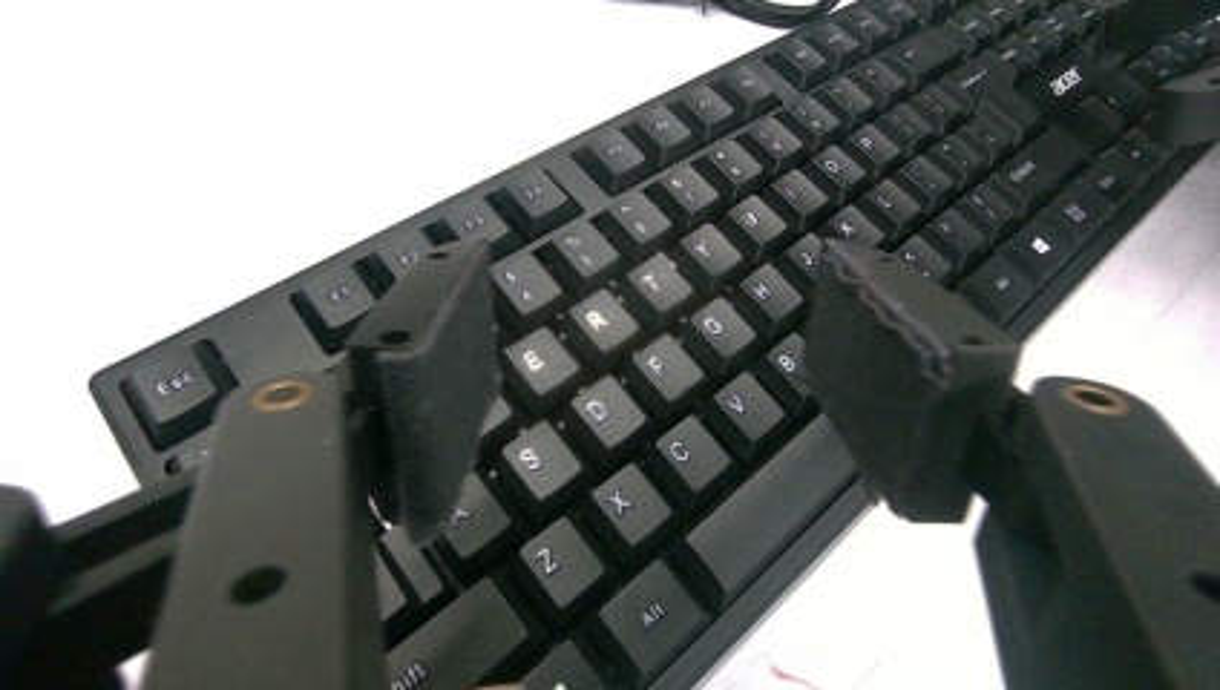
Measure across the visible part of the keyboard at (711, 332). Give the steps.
Actual size ≈ 13.2 cm
Edge pixels: (609, 122), (821, 556)
Apparent size = √((821 - 609)² + (556 - 122)²) = 483 px
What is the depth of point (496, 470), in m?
0.135
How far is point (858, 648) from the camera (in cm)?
14.5
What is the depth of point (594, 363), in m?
0.149
